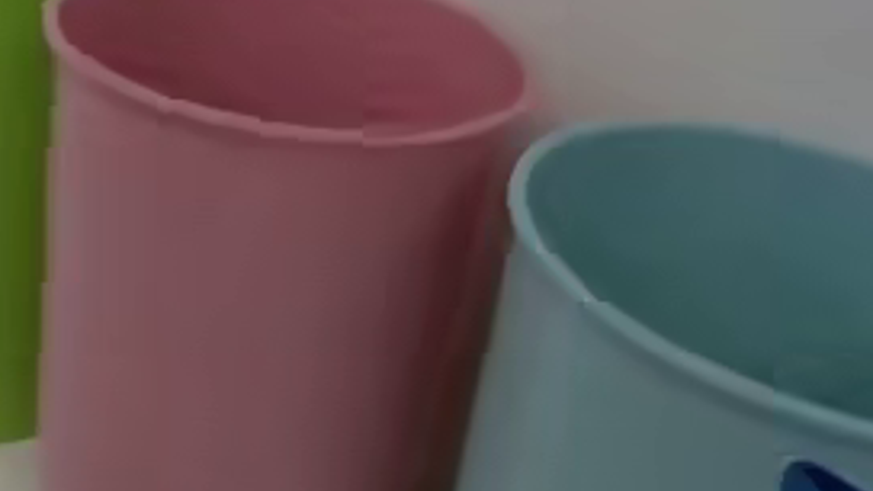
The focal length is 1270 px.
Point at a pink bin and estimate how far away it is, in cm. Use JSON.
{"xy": [271, 264], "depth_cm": 36.8}
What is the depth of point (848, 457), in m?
0.26
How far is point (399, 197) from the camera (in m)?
0.36
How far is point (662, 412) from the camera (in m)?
0.28
